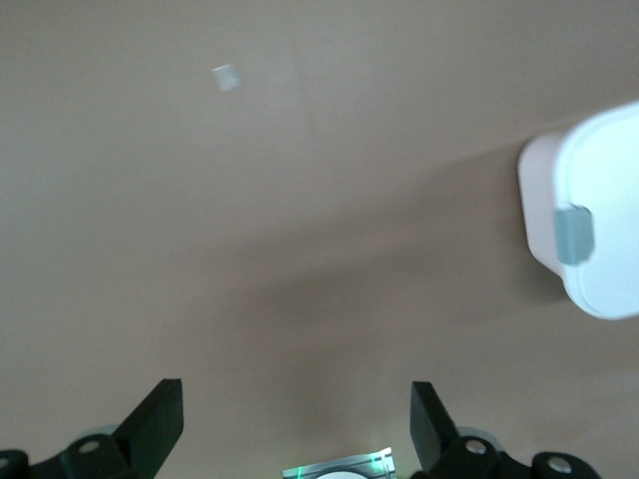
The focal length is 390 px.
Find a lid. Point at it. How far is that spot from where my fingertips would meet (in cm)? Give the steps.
Where the fingertips would meet: pixel (298, 390), depth ≈ 16.4 cm
Lid: pixel (597, 157), depth ≈ 40.2 cm
Ahead = object depth − fingertip depth = 40.2 − 16.4 = 23.8 cm
Right of the fingertips ≈ 29.8 cm
Down from the fingertips ≈ -15.3 cm
Total distance = √(ahead² + right² + down²) = √(23.8² + 29.8² + (-15.3)²) = 41.1 cm
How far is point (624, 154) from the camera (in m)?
0.401
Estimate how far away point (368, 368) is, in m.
0.632
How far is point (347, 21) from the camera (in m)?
0.496
